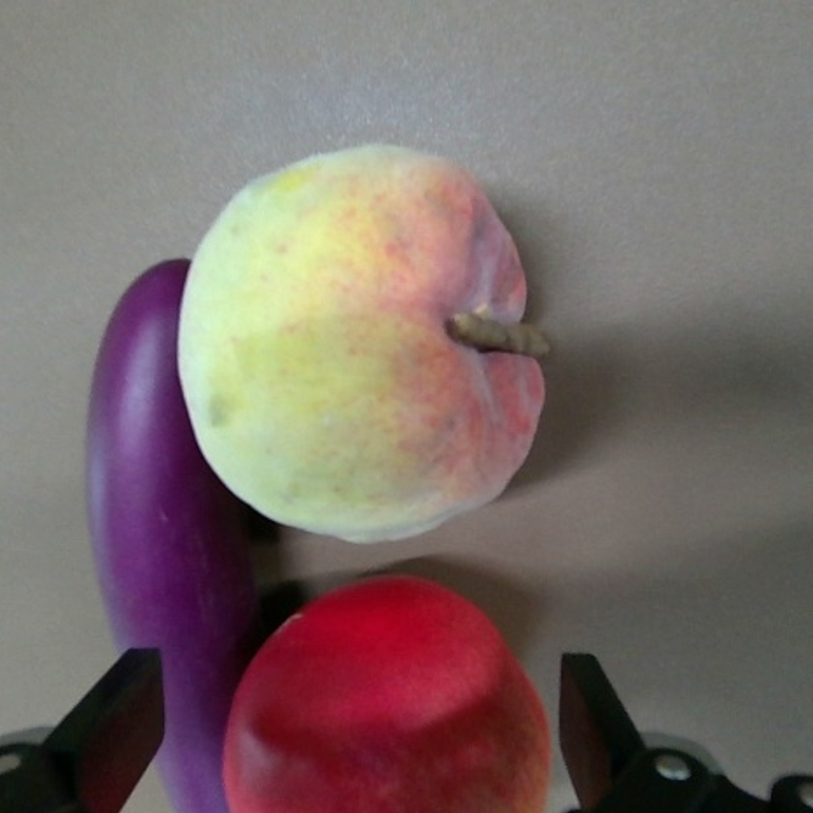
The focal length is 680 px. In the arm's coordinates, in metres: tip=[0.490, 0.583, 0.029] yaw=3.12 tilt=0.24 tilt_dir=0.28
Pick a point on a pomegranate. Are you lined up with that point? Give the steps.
Pomegranate: pixel (392, 708)
Where the gripper would land: (367, 668)
Offset right in the picture ≈ 0.013 m
Offset up in the picture ≈ 0.007 m, ignoring height (the point only appears below the landing spot because of the viewpoint)
Picture right, in the arm's axes = (cos(yaw), sin(yaw)) = (cos(3.12), sin(3.12)) = (-1.000, 0.022)
Picture up, in the arm's axes = (-sin(yaw), cos(yaw)) = (-0.022, -1.000)
Move = offset right × picture right + offset up × picture up = 0.013 × (-1.000, 0.022) + 0.007 × (-0.022, -1.000) = (-0.013, -0.007) m
Target = tip + move = (0.490, 0.583) + (-0.013, -0.007) = (0.477, 0.576) m
Distance to move = √((-0.013)² + (-0.007)²) = 0.015 m
Lined up (within 0.02 m)? 0.015 < 0.02, so yes
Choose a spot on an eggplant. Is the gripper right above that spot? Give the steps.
Eggplant: pixel (159, 527)
Where the gripper would land: (367, 668)
Offset right in the picture ≈ -0.050 m
Offset up in the picture ≈ 0.034 m
Picture right, in the arm's axes = (cos(yaw), sin(yaw)) = (cos(3.12), sin(3.12)) = (-1.000, 0.022)
Picture up, in the arm's axes = (-sin(yaw), cos(yaw)) = (-0.022, -1.000)
Move = offset right × picture right + offset up × picture up = -0.050 × (-1.000, 0.022) + 0.034 × (-0.022, -1.000) = (0.049, -0.035) m
Target = tip + move = (0.490, 0.583) + (0.049, -0.035) = (0.539, 0.548) m
Distance to move = √(0.049² + (-0.035)²) = 0.060 m
Lined up (within 0.02 m)? 0.060 ≥ 0.02, so no
